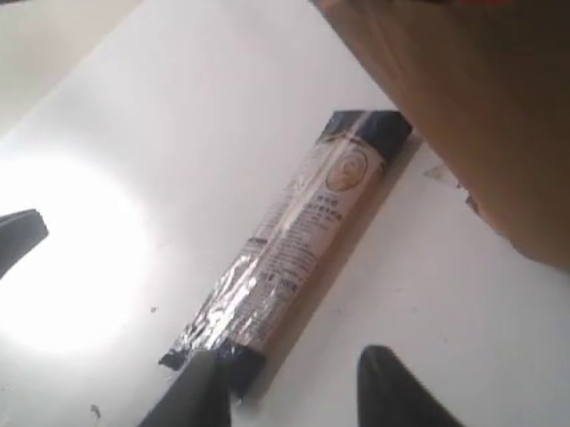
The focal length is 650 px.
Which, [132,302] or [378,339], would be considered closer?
[378,339]

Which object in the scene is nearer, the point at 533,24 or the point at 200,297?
the point at 533,24

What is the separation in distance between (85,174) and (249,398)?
0.50 metres

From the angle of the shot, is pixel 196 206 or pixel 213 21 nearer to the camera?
pixel 196 206

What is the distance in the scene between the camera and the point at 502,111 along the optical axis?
282 millimetres

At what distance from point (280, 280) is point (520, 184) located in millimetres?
219

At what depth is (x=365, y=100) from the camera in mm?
681

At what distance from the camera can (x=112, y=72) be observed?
1097 millimetres

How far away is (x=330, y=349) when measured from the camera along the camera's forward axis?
46.4 cm

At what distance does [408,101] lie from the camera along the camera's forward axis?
335 millimetres

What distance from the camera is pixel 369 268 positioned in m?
0.51

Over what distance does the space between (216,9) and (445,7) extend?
87.4cm

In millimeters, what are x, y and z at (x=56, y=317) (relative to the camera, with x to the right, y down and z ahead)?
(-232, 106, 664)

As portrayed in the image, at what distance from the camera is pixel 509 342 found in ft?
1.33

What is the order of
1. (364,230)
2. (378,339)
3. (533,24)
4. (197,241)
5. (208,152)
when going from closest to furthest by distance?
(533,24)
(378,339)
(364,230)
(197,241)
(208,152)

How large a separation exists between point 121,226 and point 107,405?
0.24m

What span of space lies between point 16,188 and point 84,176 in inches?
5.99

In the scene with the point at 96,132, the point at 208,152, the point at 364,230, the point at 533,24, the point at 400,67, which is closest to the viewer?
the point at 533,24

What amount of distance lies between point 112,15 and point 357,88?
31.81 inches

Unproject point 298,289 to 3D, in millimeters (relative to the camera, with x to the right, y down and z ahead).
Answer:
(11, 59, 504)

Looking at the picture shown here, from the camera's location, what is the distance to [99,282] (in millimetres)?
673

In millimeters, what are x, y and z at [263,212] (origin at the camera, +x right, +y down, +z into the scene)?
(-21, -1, 625)

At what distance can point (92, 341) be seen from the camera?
610 mm
